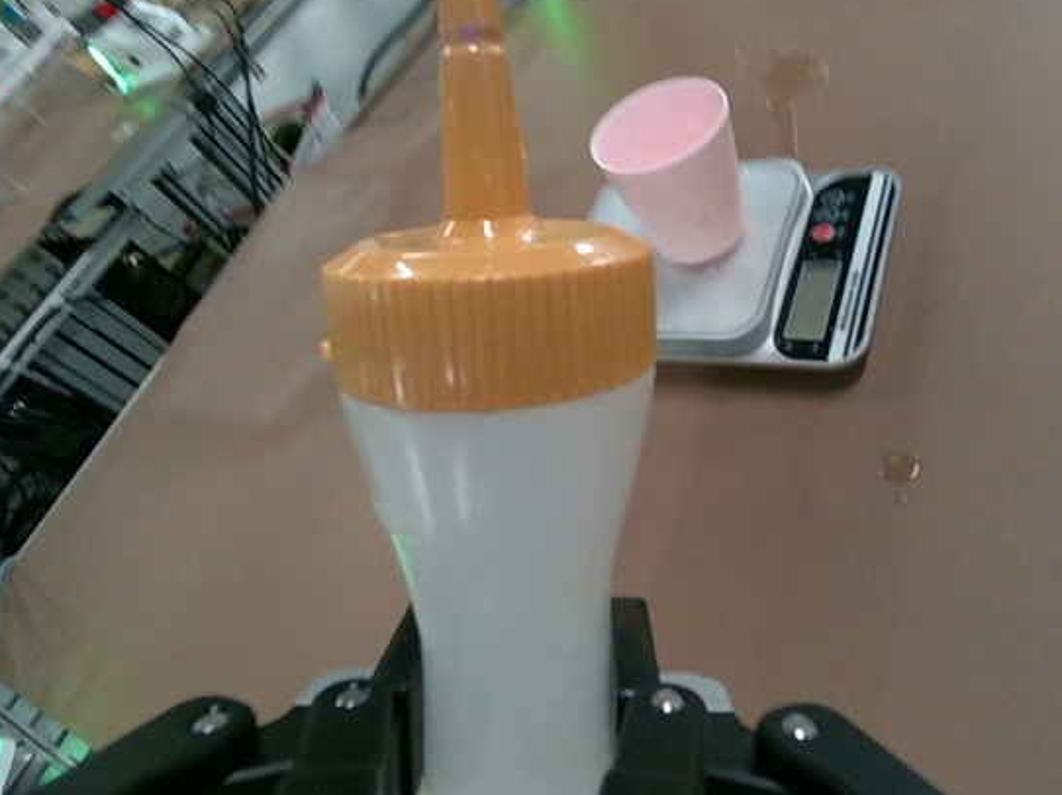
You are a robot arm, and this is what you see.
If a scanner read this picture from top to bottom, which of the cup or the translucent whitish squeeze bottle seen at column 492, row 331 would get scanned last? the translucent whitish squeeze bottle
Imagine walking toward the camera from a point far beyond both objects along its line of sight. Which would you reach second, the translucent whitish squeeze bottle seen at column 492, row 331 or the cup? the translucent whitish squeeze bottle
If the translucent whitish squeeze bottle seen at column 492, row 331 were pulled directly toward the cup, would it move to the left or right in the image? right
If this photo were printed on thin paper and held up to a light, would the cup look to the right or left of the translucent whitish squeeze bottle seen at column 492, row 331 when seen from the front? right
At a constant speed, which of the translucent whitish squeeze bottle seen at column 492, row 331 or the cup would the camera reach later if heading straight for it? the cup
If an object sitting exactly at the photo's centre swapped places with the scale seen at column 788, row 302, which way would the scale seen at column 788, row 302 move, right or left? left
